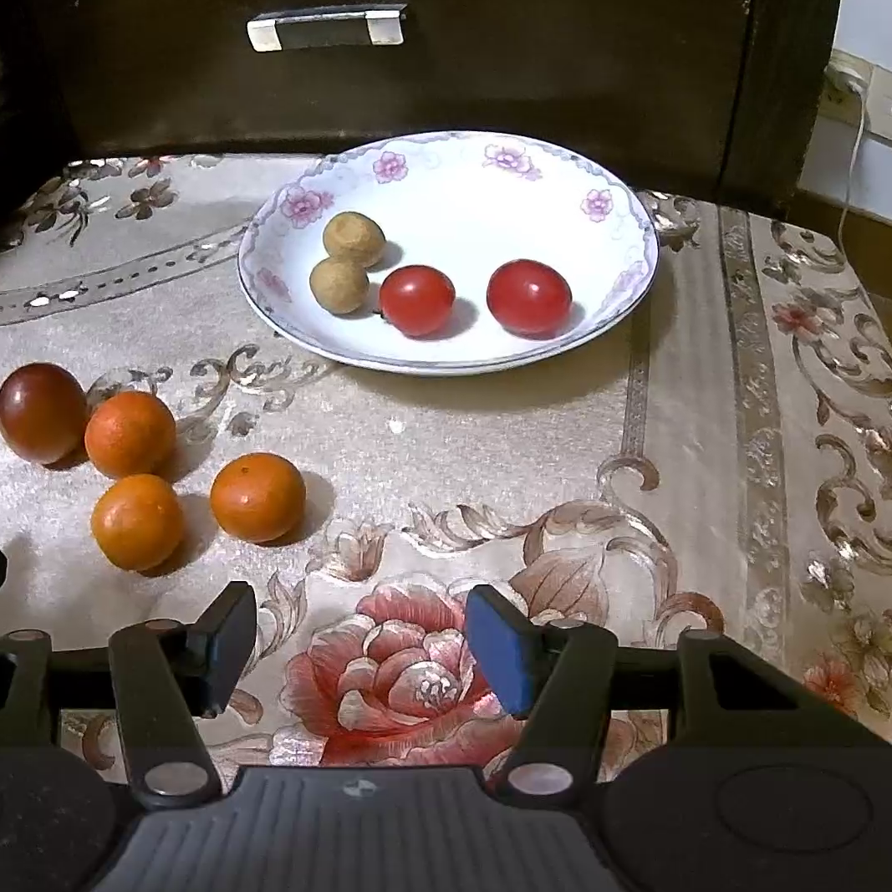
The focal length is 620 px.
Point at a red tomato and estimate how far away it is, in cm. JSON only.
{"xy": [417, 297], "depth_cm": 22.9}
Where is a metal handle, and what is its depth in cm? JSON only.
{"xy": [328, 25], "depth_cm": 27.2}
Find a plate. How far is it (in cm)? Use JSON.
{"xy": [464, 203], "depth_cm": 29.5}
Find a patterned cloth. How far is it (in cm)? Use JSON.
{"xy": [724, 463], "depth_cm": 19.6}
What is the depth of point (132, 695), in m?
0.071
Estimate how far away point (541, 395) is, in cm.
22.7
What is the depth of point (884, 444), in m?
0.185
